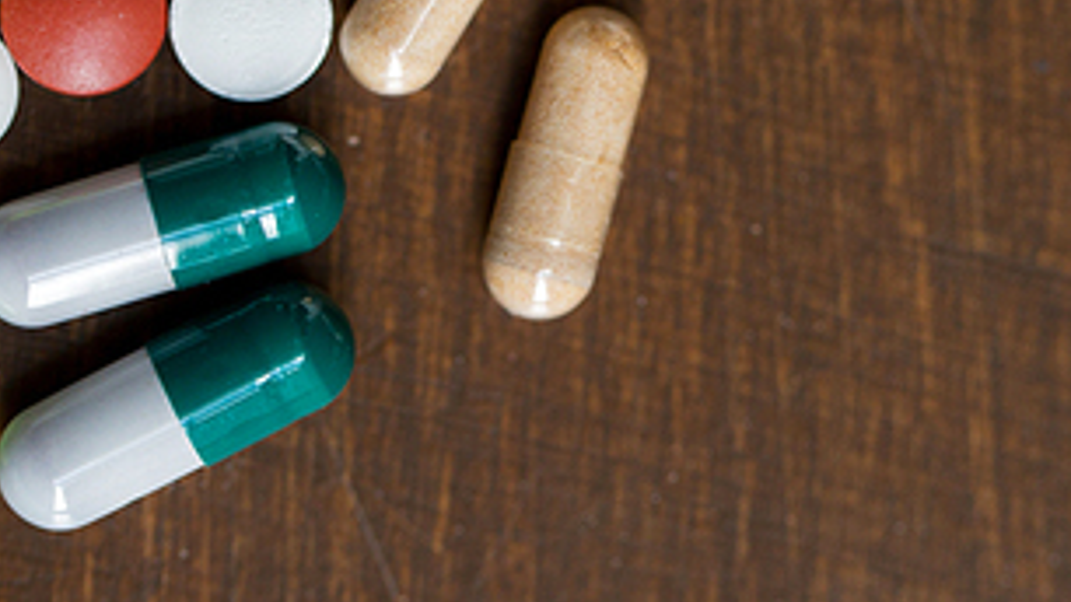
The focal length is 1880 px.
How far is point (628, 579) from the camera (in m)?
0.103
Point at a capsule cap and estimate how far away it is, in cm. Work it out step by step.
Position in the image: (253, 369)
Edge pixels: (173, 407), (348, 323)
Apparent size = sqrt((348 - 173)^2 + (407 - 323)^2) = 194 px
True size ≈ 1.0 cm
Depth = focal length * true size / apparent size = 1880 * 1.0 / 194 = 9.7 cm
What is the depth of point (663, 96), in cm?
10.3
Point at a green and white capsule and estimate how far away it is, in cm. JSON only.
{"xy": [159, 225], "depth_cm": 9.7}
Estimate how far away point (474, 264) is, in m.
0.102
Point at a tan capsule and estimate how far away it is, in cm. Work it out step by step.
Position in the image: (565, 166)
Edge pixels: (523, 316), (607, 12)
Apparent size = sqrt((607 - 523)^2 + (316 - 12)^2) = 315 px
True size ≈ 1.7 cm
Depth = focal length * true size / apparent size = 1880 * 1.7 / 315 = 10.1 cm
